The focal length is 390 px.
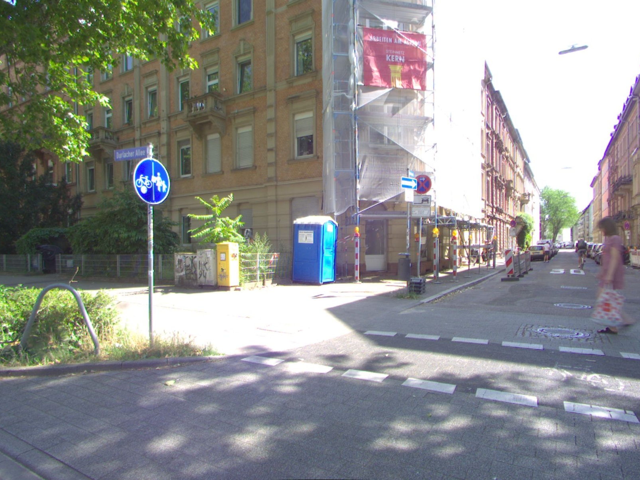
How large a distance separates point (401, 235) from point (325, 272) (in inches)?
210

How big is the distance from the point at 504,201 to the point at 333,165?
120 ft

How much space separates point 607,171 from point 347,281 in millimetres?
70292

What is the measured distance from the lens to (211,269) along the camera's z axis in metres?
11.6

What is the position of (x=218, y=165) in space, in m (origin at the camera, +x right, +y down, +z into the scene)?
(-5.37, -3.79, 20.93)

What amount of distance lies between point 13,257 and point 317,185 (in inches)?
759

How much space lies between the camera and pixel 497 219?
3893 cm

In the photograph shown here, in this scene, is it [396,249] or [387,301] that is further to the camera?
[396,249]

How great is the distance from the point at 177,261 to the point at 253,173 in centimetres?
790

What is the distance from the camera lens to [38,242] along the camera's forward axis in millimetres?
20047

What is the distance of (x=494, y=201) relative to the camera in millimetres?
37310

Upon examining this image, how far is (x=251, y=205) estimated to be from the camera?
19.8 metres

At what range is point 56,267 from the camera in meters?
20.5

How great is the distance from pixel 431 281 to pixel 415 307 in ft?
21.2

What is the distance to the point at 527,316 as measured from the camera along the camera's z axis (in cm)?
802

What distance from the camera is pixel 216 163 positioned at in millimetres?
21082

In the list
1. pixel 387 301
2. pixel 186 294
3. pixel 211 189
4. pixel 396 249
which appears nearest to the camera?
pixel 387 301

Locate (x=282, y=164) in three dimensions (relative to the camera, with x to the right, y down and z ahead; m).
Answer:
(-1.76, -3.37, 18.33)

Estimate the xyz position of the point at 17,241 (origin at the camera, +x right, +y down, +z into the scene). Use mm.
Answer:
(-18097, 90, 23504)

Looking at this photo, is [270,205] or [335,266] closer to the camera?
[335,266]

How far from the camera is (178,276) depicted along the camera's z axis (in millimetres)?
12618

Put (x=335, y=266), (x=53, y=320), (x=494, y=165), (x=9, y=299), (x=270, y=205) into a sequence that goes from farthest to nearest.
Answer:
1. (x=494, y=165)
2. (x=270, y=205)
3. (x=335, y=266)
4. (x=9, y=299)
5. (x=53, y=320)

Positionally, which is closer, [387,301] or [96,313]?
[96,313]
